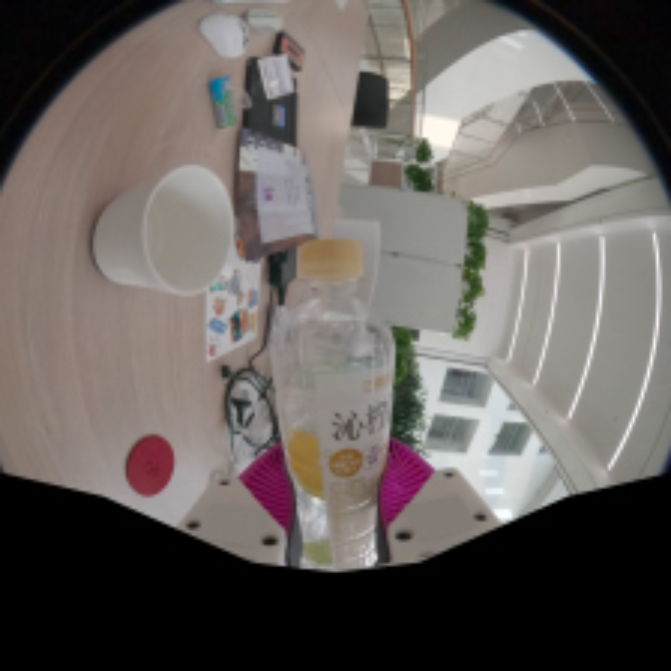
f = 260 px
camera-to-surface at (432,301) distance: 9.1 ft
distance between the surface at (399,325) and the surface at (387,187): 5.3 ft
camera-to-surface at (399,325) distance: 9.5 ft
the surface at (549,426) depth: 13.4 ft
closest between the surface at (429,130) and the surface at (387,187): the surface at (387,187)
